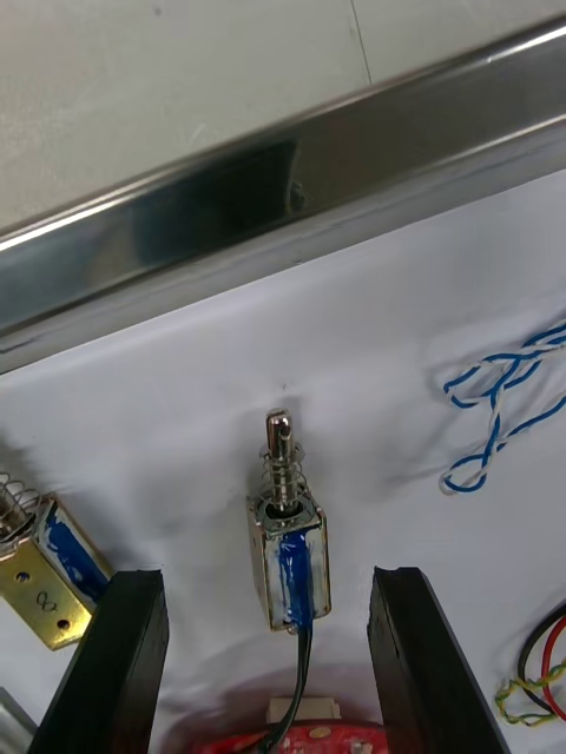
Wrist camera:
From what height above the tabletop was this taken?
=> 3.7 in
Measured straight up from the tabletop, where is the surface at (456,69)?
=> 1.2 in
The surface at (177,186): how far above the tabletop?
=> 1.2 in
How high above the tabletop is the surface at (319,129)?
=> 1.2 in
